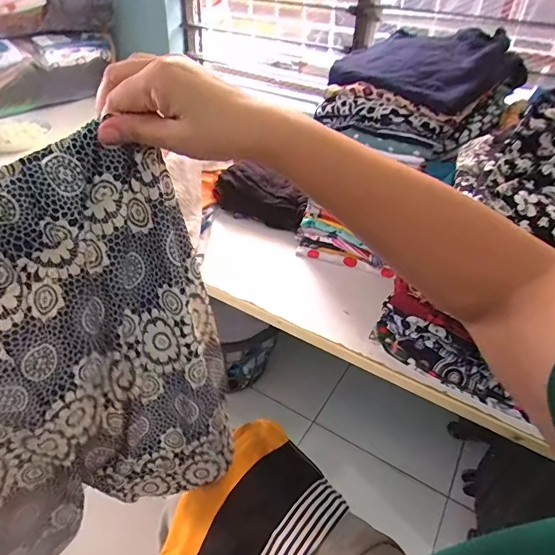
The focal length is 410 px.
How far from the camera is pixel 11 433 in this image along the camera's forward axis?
13.72 inches

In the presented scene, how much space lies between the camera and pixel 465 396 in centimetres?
48.4

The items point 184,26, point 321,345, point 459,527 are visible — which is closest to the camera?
point 321,345

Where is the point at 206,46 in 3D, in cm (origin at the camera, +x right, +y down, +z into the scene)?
(-23.2, -75.6, 134.2)

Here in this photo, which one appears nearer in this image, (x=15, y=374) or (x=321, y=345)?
(x=15, y=374)

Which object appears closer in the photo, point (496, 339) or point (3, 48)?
point (496, 339)

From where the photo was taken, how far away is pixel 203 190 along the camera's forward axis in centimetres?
79.1

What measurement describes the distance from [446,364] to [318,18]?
1203 mm

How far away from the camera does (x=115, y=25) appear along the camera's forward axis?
4.247ft

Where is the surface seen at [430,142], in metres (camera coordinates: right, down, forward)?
(0.194, -0.171, 0.522)

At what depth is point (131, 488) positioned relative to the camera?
1.589 feet

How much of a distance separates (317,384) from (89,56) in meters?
1.180

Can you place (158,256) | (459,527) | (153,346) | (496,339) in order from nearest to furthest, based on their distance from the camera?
1. (496,339)
2. (158,256)
3. (153,346)
4. (459,527)

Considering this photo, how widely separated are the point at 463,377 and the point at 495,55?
44.3 cm

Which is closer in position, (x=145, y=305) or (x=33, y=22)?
(x=145, y=305)

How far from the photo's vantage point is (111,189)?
314 mm

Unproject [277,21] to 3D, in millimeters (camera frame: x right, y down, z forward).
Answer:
(1, -856, 1372)

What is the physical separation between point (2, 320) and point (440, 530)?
3.812ft

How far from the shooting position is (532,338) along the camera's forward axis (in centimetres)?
29.8

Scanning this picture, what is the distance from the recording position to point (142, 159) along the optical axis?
0.315m

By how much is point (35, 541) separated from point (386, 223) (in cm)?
47.0

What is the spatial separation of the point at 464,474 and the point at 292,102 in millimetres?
1116

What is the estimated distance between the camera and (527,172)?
0.406m
